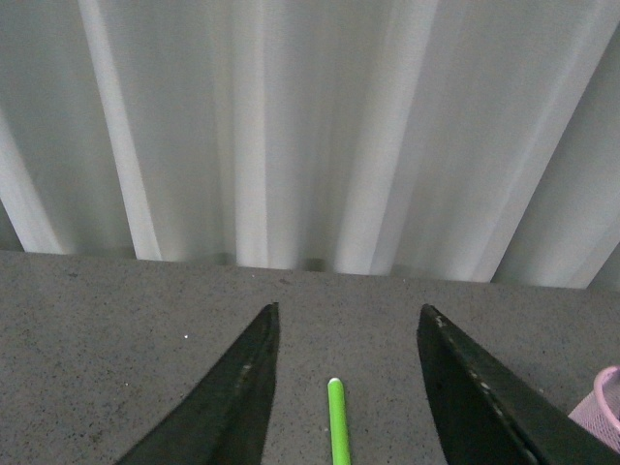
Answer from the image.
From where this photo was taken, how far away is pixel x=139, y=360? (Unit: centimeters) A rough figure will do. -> About 42 centimeters.
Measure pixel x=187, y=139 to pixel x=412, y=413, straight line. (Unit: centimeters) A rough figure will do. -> About 41 centimeters.
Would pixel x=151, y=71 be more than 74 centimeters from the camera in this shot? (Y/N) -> N.
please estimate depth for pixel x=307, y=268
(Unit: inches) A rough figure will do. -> About 24 inches.
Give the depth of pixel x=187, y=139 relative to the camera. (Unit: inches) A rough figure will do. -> About 19 inches.
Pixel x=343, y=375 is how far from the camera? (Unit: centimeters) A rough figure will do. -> About 42 centimeters.
